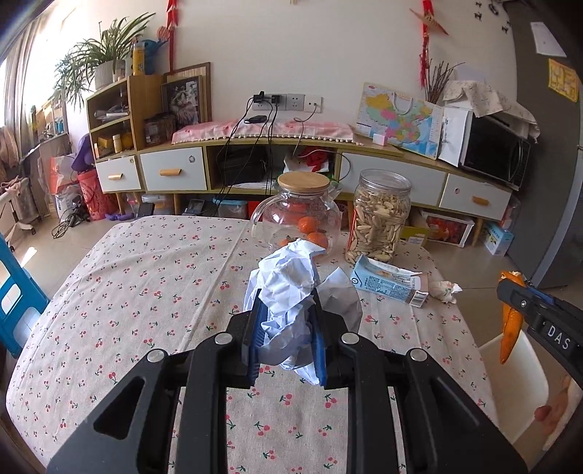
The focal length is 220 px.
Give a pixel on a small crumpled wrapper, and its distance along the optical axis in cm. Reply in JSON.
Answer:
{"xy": [446, 291], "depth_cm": 29.1}

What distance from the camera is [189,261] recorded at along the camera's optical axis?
36.8 cm

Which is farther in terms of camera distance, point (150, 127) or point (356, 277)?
point (150, 127)

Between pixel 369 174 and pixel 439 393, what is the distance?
0.324 meters

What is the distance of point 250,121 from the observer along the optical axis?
0.840 m

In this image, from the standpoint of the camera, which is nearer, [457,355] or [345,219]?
[457,355]

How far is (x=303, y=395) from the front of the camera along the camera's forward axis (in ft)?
0.656

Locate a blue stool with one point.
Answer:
[15, 299]

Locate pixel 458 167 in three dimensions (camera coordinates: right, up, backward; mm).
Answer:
(722, 312, -702)

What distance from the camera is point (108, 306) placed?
268 mm

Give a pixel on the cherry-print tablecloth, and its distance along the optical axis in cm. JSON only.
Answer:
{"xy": [146, 292], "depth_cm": 30.3}

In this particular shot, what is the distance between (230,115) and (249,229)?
2.847ft

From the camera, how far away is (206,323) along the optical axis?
0.269m

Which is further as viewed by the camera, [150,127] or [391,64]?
[150,127]

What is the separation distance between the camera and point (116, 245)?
0.400 metres

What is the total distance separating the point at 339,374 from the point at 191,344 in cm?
23.8

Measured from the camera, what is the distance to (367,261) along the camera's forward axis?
338 mm

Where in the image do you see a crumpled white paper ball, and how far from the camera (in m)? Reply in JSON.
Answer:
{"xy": [288, 288], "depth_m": 0.103}

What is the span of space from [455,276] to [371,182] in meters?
0.822

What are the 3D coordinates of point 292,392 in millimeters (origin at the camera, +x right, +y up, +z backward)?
(5, -163, -203)

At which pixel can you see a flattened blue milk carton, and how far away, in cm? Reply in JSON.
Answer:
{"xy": [386, 284], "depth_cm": 29.5}

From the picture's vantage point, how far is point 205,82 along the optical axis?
2.930 ft
